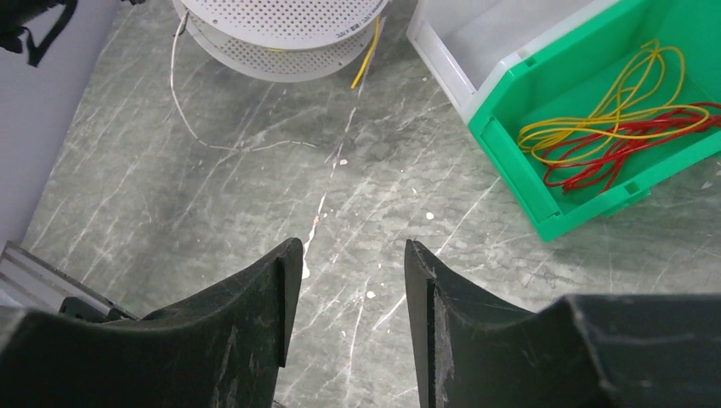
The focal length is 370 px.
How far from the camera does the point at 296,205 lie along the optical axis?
0.41m

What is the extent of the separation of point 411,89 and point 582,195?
0.19 meters

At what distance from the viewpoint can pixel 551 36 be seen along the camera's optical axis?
269mm

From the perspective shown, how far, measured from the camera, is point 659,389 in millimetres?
29

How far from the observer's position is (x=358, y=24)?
292 mm

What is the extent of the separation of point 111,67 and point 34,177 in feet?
0.72

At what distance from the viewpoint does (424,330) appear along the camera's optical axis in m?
0.10

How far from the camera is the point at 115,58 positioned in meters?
0.60

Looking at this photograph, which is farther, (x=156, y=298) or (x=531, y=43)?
(x=156, y=298)

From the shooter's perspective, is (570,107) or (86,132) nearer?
(570,107)

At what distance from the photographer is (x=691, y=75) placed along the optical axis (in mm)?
291

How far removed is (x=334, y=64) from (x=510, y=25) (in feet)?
0.59

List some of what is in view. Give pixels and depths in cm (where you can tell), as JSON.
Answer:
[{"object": "thin pale wire", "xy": [173, 89]}, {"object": "green bin", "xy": [544, 190], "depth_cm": 28.0}, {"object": "spool", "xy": [281, 26], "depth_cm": 28.0}]

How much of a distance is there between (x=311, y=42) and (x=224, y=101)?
0.812ft

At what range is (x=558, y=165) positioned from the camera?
1.009ft

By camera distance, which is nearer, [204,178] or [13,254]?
[204,178]

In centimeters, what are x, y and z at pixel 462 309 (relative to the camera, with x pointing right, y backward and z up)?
(2.0, -7.6, -2.2)

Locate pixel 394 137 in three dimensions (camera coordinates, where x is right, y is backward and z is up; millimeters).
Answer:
(28, -385, 68)
